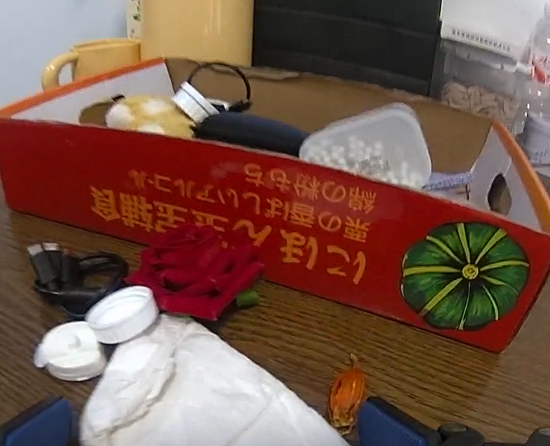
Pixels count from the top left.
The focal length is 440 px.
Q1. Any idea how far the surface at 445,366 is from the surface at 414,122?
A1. 11.6cm

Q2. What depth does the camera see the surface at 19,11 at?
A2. 84.7cm

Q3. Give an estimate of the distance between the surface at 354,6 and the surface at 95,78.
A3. 35.9cm

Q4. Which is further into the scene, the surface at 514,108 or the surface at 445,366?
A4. the surface at 514,108

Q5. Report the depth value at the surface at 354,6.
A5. 52.6cm

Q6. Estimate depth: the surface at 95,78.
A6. 33.1cm

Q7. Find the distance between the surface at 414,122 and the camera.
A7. 20.7cm

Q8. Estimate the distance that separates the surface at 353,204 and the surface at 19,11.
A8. 104.7cm

